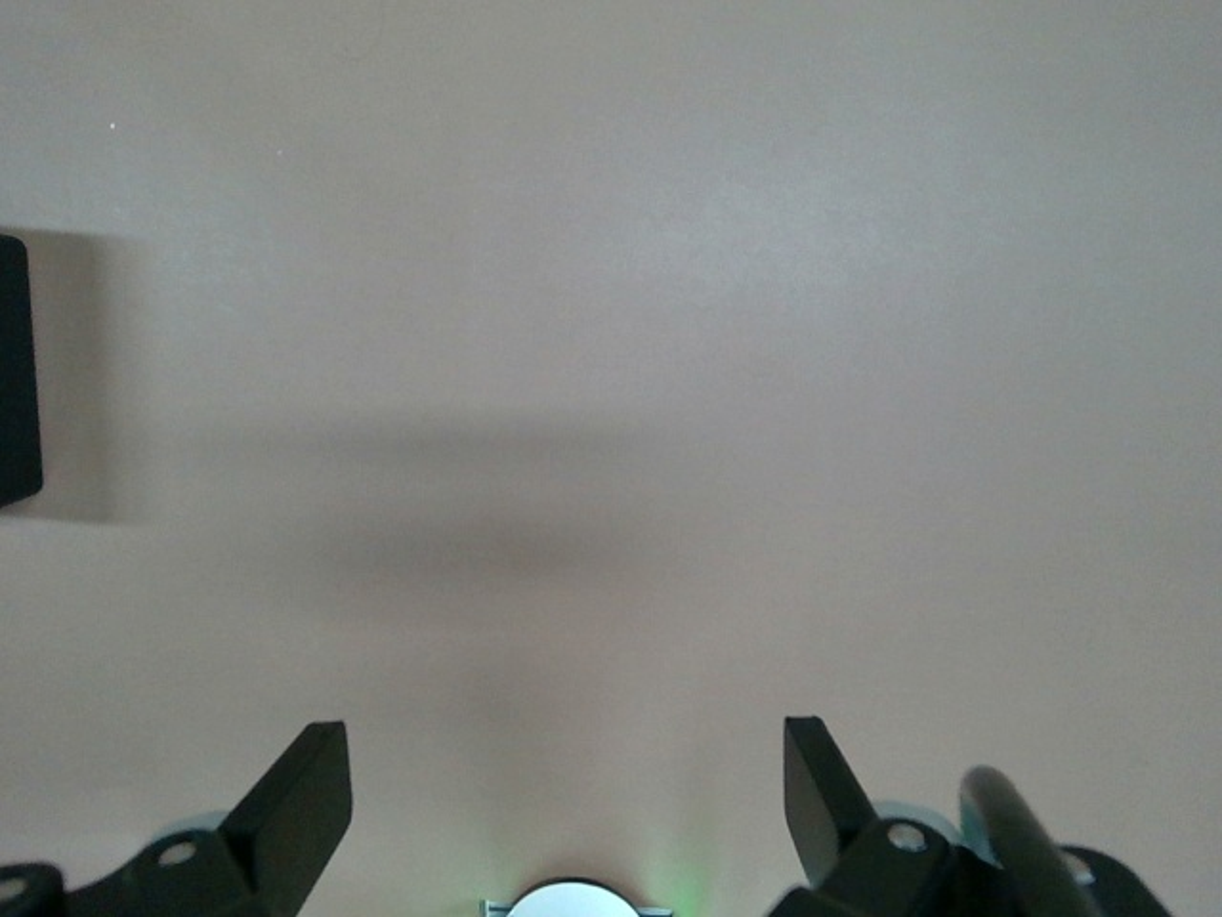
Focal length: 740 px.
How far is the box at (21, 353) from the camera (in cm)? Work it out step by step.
True size ≈ 21.8 cm
Endpoints: (21, 241), (21, 499)
Size in pixels = 499 − 241 = 258 px
Depth = focal length × true size ÷ size in pixels = 740 × 21.8 ÷ 258 = 62.5 cm
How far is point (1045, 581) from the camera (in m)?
0.636
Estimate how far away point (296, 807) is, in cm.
12.4
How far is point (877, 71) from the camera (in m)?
0.562
